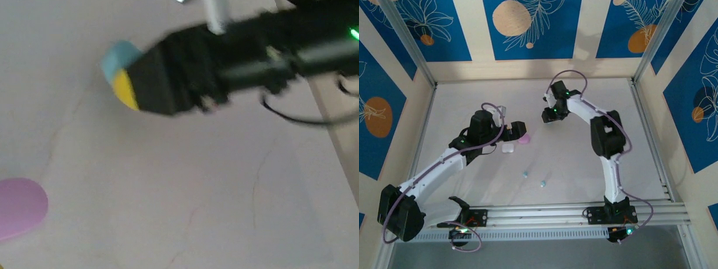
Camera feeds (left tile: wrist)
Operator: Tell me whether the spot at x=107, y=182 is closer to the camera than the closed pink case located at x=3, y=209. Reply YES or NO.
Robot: NO
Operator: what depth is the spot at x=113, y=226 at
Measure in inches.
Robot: 12.2 inches
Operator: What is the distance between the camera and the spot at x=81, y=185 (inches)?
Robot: 12.0 inches
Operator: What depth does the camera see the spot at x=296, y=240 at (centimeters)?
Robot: 48.0 centimeters
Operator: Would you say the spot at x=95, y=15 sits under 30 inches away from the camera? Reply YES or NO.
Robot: YES
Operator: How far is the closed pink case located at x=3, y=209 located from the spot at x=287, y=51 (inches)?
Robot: 8.9 inches
